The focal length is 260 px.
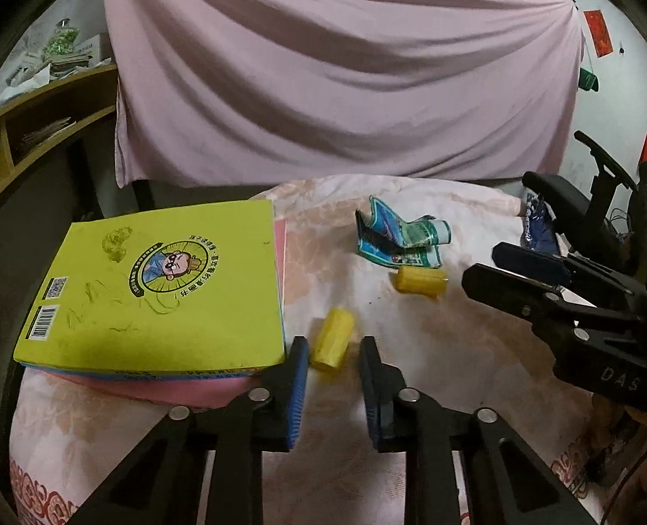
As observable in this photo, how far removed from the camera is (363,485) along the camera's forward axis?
0.249 feet

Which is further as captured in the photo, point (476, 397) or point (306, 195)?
point (306, 195)

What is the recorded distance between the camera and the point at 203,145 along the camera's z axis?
0.68 metres

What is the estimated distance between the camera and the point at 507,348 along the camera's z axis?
12.3 cm

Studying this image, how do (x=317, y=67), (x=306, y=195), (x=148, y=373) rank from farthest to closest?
1. (x=317, y=67)
2. (x=306, y=195)
3. (x=148, y=373)

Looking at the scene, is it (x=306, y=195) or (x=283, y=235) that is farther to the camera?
(x=306, y=195)

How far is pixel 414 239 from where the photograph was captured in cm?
15.6

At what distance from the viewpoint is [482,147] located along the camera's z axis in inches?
32.96

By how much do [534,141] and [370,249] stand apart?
1303 millimetres

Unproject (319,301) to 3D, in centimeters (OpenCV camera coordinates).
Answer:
(-0.2, 2.1, 13.9)

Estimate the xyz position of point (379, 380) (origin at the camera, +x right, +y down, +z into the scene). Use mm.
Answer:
(19, 41, 83)

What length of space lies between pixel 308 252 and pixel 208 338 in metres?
0.08

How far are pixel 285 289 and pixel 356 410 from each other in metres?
0.08

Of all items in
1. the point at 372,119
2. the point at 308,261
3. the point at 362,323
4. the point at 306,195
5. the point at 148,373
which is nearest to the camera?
the point at 148,373

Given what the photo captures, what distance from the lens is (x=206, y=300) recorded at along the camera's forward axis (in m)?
0.12

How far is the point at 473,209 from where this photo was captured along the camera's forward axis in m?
0.20

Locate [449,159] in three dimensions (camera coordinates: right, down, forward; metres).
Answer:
(0.477, -0.400, 0.868)

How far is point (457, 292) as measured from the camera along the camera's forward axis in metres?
0.15

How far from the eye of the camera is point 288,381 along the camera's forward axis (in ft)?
0.27

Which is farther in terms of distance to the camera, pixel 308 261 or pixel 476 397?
pixel 308 261

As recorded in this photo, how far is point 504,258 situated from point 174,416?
194 millimetres

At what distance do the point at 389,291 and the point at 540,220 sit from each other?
0.703 ft

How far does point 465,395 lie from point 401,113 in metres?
0.87
